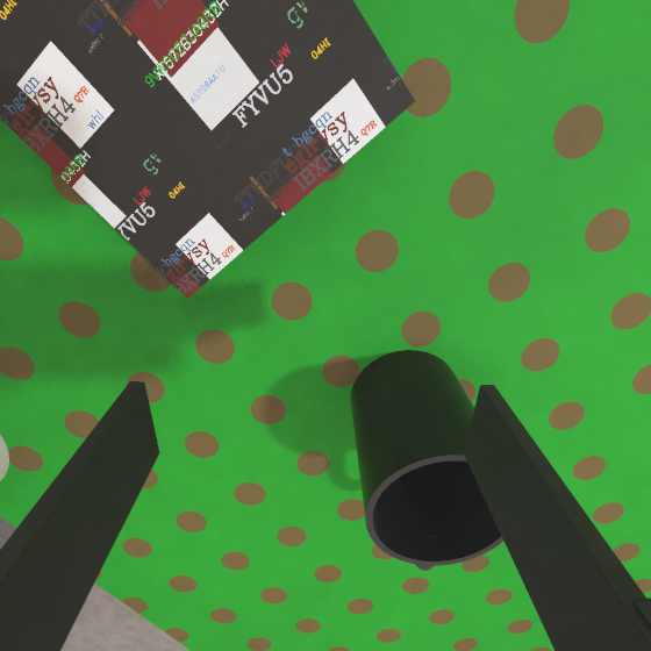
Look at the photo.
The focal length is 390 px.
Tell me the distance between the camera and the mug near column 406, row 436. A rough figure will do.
Approx. 16 centimetres.
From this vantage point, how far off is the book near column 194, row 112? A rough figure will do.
Approx. 15 centimetres.
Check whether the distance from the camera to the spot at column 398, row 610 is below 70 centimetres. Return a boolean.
True
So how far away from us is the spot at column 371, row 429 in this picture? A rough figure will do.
Approx. 18 centimetres.
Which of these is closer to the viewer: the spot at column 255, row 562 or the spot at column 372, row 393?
The spot at column 372, row 393.
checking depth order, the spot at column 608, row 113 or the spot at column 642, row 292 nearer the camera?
The spot at column 608, row 113.
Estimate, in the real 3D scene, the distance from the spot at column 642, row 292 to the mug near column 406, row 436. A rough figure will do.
Approx. 16 centimetres.
